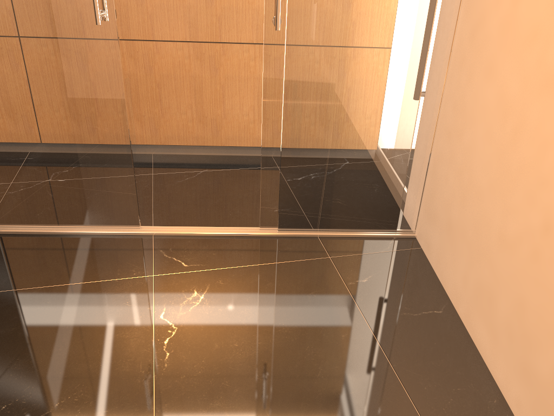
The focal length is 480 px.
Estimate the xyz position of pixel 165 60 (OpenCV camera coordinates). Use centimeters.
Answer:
(-85, -113, 367)

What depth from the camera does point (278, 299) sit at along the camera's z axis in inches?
96.3

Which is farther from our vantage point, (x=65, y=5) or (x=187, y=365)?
(x=65, y=5)

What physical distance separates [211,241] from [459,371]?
154 cm

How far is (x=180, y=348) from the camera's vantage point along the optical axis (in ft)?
6.99

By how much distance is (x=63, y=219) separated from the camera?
291 centimetres

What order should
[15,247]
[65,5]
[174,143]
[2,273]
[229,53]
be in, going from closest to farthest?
[65,5]
[2,273]
[15,247]
[229,53]
[174,143]

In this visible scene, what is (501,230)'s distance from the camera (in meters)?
1.99

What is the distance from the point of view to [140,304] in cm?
238

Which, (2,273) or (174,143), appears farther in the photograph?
(174,143)

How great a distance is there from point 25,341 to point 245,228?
136 cm

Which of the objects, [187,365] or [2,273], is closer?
[187,365]

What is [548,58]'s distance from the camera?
169 cm

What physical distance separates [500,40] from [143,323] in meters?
2.02

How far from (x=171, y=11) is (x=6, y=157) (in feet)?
5.21

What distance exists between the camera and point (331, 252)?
2849 millimetres

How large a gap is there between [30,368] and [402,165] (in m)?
2.14

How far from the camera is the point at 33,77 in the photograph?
8.23 feet

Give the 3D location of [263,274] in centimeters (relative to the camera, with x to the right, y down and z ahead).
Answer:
(-8, 37, 263)

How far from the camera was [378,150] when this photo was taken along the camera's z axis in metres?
2.75

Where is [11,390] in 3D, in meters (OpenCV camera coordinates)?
(-1.05, 0.72, 1.90)

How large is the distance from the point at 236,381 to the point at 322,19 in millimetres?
1752

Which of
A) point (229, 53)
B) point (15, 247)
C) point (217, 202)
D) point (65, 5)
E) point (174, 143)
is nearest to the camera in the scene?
point (65, 5)
